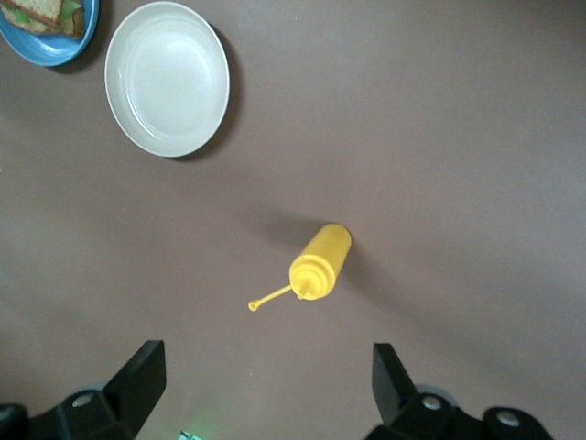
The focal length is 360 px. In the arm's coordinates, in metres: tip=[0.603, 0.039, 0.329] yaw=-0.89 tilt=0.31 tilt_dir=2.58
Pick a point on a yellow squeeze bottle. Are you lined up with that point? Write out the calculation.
Yellow squeeze bottle: pixel (320, 261)
Spot straight below the gripper: (356, 215)
Gap right in the image ≈ -0.019 m
Gap up in the image ≈ -0.020 m
Image right, in the arm's axes = (cos(yaw), sin(yaw)) = (cos(-0.89), sin(-0.89)) = (0.629, -0.777)
Image up, in the arm's axes = (-sin(yaw), cos(yaw)) = (0.777, 0.629)
Move = gap right × image right + gap up × image up = -0.019 × (0.629, -0.777) + (-0.020) × (0.777, 0.629) = (-0.027, 0.002) m
Target = tip + move = (0.603, 0.039) + (-0.027, 0.002) = (0.576, 0.041) m
Distance to move = √((-0.027)² + 0.002²) = 0.027 m
Lined up (within 0.02 m)? 0.027 ≥ 0.02, so no
